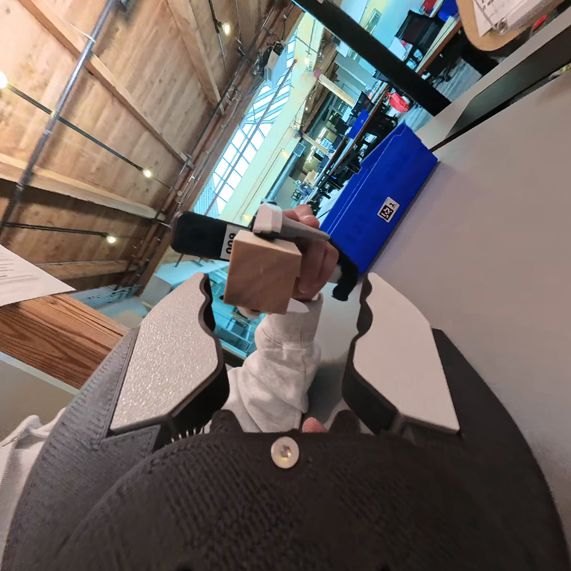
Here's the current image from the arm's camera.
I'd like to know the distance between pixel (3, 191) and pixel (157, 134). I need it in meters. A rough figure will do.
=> 2.1 meters
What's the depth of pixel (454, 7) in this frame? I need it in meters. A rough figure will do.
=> 1.5 meters
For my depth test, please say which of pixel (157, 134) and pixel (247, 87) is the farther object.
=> pixel (247, 87)
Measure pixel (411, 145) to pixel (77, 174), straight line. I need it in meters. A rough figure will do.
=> 3.9 meters
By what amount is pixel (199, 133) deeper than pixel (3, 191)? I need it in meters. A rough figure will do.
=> 2.5 meters
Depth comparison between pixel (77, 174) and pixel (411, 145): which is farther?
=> pixel (77, 174)
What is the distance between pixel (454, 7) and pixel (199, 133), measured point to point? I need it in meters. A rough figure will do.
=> 4.5 meters
